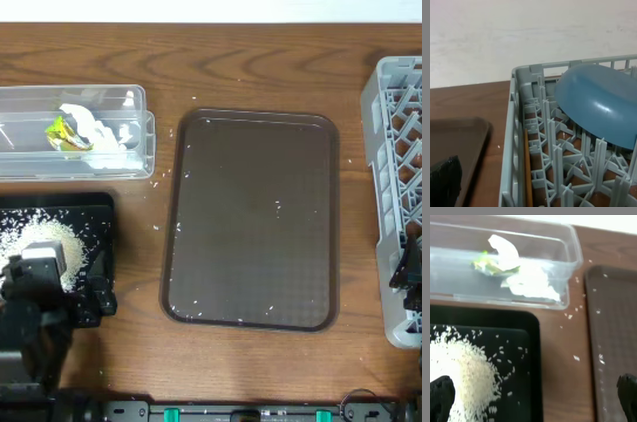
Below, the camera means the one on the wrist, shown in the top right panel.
Query: The wooden stick at (528, 167) closer than 32 cm to the fingertips? (yes/no)
Result: Yes
